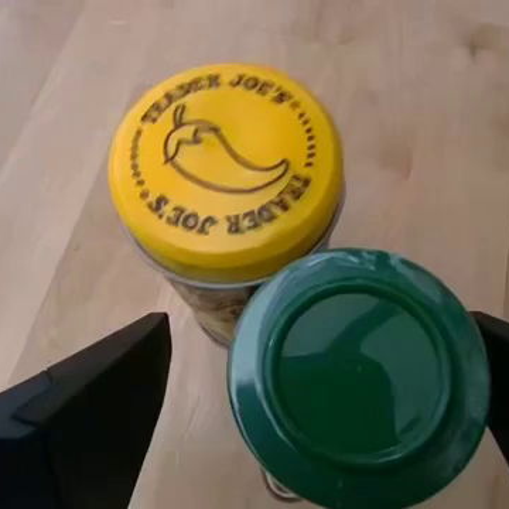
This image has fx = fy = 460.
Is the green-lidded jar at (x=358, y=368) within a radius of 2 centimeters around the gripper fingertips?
No.

